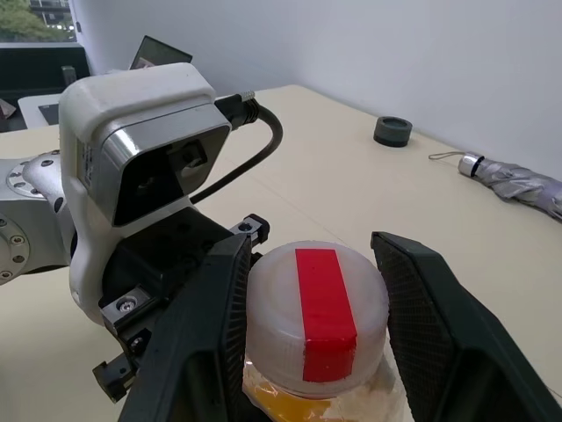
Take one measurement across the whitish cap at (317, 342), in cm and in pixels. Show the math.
Real size ≈ 4.0 cm
Opposite edges: (317, 242), (317, 397)
Apparent size = 397 − 242 = 155 px
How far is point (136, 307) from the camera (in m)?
0.13
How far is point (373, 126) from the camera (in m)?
0.69
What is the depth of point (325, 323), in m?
0.08
